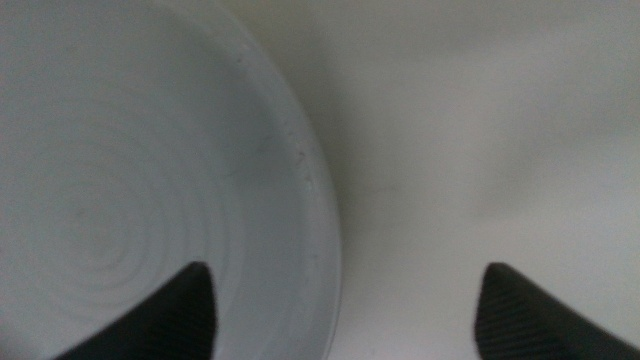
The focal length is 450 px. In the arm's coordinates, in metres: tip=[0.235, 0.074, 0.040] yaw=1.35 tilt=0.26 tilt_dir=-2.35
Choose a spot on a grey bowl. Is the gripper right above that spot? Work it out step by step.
Grey bowl: at (130, 200)
Spot straight below the gripper: (364, 249)
Gap right in the image ≈ -0.082 m
Gap up in the image ≈ 0.013 m
Image right, in the arm's axes = (cos(yaw), sin(yaw)) = (cos(1.35), sin(1.35)) = (0.219, 0.976)
Image up, in the arm's axes = (-sin(yaw), cos(yaw)) = (-0.976, 0.219)
Move = gap right × image right + gap up × image up = -0.082 × (0.219, 0.976) + 0.013 × (-0.976, 0.219) = (-0.031, -0.077) m
New position = tip + move = (0.235, 0.074) + (-0.031, -0.077) = (0.204, -0.003) m
Distance to move = √((-0.031)² + (-0.077)²) = 0.083 m
Lined up (within 0.02 m)? 0.083 ≥ 0.02, so no
